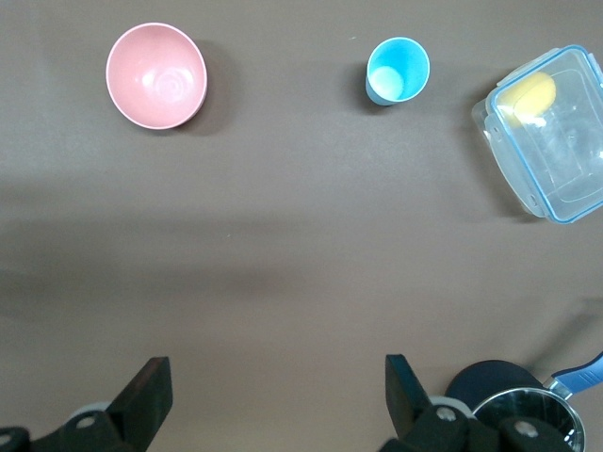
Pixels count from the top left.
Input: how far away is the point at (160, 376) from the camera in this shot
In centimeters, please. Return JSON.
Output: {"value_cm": 13.9}
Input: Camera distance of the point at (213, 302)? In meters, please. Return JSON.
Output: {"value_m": 0.571}
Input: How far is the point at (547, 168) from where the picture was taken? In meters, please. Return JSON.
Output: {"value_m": 0.469}
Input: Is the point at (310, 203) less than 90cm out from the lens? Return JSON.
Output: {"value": true}
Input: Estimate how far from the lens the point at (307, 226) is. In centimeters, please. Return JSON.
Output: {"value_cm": 55.0}
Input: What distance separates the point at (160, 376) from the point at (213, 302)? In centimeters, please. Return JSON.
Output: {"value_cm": 44.5}
